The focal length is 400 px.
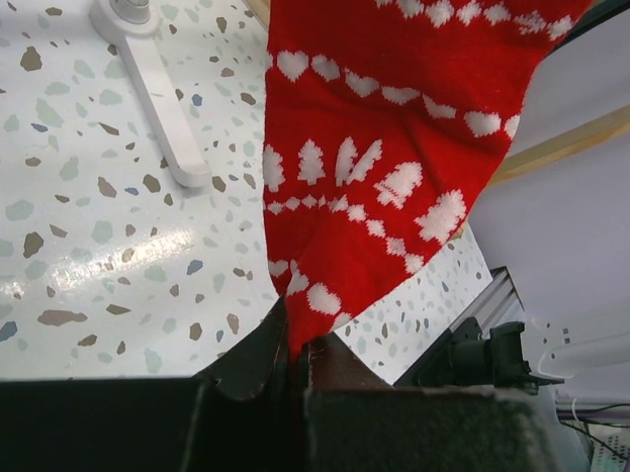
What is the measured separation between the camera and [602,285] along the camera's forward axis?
692mm

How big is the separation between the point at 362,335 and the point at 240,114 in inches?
12.16

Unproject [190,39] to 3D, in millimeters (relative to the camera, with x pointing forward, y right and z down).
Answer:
(455, -143, -226)

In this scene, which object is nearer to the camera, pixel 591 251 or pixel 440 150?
pixel 440 150

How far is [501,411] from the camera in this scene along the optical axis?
32mm

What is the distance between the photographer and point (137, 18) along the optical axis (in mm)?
379

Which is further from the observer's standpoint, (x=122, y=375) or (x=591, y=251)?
(x=591, y=251)

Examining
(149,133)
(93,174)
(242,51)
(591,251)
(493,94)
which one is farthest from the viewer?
(591,251)

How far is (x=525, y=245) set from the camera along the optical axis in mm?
759

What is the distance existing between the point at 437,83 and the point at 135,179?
0.334 m

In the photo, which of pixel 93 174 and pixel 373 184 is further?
pixel 93 174

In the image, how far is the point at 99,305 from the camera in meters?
0.319

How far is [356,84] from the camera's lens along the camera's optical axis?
0.354ft

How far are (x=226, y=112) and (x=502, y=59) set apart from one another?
1.332 feet

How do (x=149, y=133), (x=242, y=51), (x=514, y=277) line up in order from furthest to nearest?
1. (x=514, y=277)
2. (x=242, y=51)
3. (x=149, y=133)

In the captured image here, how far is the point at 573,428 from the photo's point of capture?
754 millimetres

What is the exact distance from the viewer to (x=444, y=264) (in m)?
0.662

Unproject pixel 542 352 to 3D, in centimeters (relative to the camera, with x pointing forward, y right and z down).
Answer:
(44.5, 26.3, 13.4)

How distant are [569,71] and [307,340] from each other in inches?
28.49

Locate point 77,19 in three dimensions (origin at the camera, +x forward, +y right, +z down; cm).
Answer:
(37.5, -22.6, -20.6)

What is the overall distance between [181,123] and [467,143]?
0.347 m

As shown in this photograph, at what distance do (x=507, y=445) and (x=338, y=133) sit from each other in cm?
9.7

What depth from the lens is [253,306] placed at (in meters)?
0.408
